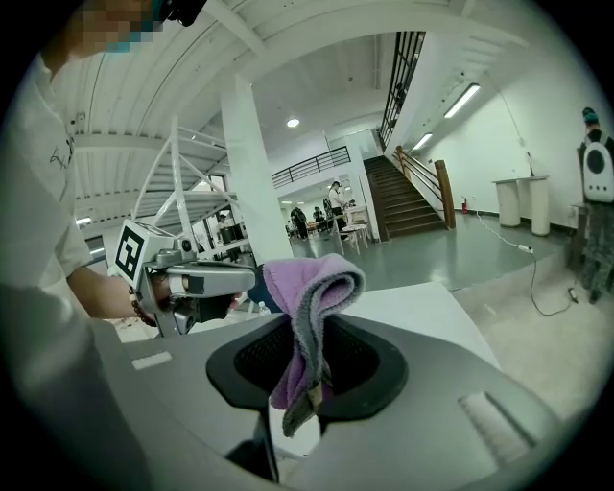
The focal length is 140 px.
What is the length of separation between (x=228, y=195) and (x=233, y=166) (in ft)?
0.785

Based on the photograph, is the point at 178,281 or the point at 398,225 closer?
the point at 178,281

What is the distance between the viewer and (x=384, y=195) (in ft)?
11.424

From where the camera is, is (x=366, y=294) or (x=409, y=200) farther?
(x=409, y=200)

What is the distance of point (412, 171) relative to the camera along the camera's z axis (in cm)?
314.4

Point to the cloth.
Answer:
(309,288)

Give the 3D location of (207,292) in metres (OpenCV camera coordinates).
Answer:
(-0.105, 0.052, 0.128)

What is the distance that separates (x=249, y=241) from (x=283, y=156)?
6.987 meters

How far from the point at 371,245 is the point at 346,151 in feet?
18.227

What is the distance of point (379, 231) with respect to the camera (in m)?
2.549

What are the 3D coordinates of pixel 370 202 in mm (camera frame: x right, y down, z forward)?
(1191, -758, 2595)

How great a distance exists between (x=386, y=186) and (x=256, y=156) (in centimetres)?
386.3

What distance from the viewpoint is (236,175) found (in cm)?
102.1

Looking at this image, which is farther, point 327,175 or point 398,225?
point 327,175

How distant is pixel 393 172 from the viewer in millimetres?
4092

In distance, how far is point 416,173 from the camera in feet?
10.503

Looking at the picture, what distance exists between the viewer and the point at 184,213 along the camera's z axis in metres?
0.695

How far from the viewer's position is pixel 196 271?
12.3 cm
